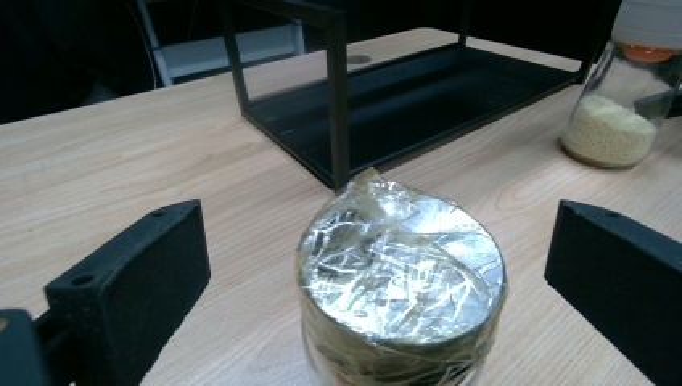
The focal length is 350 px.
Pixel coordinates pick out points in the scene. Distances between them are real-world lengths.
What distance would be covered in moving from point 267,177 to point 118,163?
170 millimetres

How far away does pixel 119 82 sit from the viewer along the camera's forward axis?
5.409 feet

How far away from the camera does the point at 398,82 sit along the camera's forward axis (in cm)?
49.5

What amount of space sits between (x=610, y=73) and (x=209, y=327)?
1.297ft

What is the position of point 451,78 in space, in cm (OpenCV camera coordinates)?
(16.1, -16.9, 50.8)

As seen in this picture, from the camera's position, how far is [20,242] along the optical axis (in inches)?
11.14

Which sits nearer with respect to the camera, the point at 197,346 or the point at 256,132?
the point at 197,346

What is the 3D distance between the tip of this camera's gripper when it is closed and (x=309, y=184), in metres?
0.228

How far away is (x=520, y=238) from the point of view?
0.273 metres

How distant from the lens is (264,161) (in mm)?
371

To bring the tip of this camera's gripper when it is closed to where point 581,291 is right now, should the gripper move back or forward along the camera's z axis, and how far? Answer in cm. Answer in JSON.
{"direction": "back", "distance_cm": 2.9}

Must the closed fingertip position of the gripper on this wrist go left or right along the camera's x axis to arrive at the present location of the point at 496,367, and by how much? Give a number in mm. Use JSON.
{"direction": "right", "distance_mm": 77}

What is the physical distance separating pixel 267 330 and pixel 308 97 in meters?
0.319

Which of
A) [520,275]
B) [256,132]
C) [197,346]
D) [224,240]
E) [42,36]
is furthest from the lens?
[42,36]

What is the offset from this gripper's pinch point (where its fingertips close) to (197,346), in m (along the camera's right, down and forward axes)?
(-0.096, 0.084, 0.095)

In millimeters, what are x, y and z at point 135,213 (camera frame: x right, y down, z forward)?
(-181, 17, 306)

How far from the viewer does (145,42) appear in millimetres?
1547

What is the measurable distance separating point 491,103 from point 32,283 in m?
0.486

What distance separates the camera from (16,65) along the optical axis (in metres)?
1.470

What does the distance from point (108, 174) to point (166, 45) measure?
145.1 centimetres

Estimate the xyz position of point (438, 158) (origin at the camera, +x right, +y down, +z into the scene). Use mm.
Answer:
(103, -37, 369)

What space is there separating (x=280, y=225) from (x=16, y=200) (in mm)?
259

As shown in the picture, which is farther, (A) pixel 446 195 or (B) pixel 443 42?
(B) pixel 443 42

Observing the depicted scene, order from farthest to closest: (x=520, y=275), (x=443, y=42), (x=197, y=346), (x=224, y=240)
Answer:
(x=443, y=42), (x=224, y=240), (x=520, y=275), (x=197, y=346)

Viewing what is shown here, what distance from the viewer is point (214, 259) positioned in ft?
0.860

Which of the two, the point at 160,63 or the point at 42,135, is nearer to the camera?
the point at 42,135

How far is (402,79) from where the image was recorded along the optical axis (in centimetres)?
50.6
